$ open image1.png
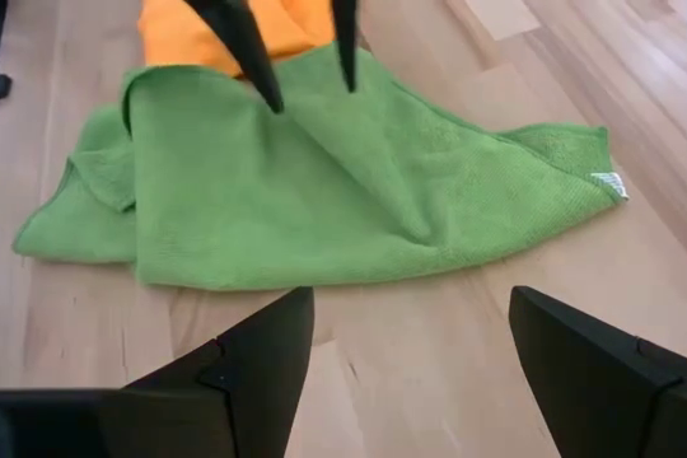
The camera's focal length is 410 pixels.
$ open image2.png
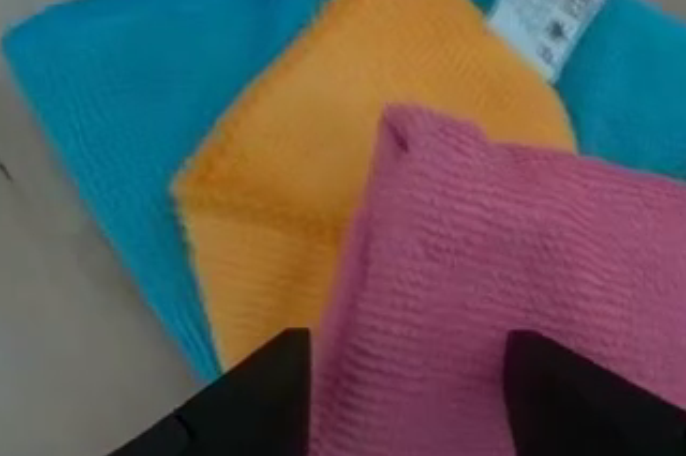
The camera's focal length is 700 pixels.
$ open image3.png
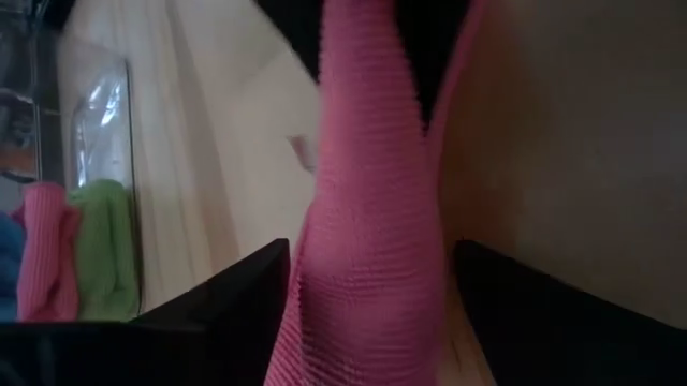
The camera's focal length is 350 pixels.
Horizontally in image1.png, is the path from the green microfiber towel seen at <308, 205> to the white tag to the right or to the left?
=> Right
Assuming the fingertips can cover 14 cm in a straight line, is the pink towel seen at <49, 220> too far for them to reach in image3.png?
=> Yes
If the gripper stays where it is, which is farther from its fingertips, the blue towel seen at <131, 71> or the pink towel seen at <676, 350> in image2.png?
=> The blue towel
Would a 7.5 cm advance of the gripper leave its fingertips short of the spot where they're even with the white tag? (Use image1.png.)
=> Yes
